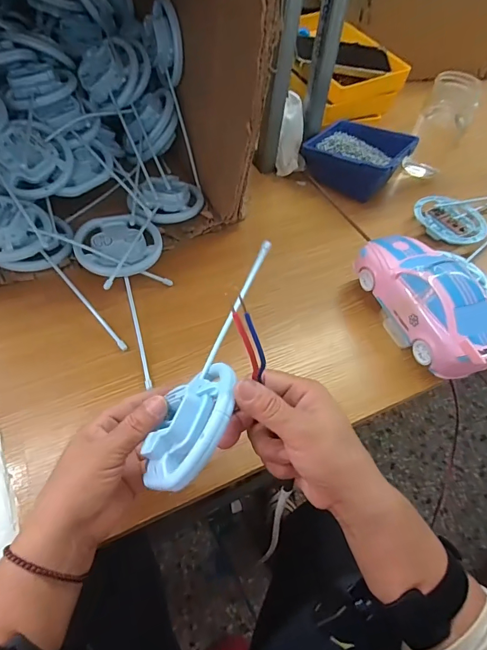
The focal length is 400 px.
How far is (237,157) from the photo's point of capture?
513mm

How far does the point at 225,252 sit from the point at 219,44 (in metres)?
0.232

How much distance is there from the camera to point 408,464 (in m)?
1.148

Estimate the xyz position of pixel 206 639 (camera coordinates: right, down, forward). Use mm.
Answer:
(-88, 728, 883)

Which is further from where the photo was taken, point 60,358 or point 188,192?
point 188,192

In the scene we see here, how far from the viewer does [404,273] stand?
436mm

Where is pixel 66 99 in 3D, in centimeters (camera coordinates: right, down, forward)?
(-23.8, -29.9, 56.1)

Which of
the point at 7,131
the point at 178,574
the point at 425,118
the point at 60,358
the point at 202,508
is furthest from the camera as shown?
the point at 202,508

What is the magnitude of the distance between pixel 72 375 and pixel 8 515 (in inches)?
5.65

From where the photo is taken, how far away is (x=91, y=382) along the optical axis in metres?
0.421

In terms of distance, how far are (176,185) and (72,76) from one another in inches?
8.09

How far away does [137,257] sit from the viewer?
19.63 inches

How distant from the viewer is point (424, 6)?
2.510 ft

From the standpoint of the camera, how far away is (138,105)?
1.985 feet

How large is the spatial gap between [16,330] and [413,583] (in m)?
0.449

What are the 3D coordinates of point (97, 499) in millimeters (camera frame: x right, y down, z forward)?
(-102, 122, 271)

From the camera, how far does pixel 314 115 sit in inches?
24.74

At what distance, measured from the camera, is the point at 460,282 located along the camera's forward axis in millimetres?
411

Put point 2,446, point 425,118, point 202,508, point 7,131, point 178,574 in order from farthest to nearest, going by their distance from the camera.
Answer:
point 202,508 > point 178,574 > point 425,118 > point 7,131 > point 2,446

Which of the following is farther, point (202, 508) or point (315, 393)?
point (202, 508)

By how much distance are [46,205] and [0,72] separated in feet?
0.668

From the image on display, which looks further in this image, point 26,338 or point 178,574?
point 178,574

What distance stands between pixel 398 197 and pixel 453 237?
17.1 cm
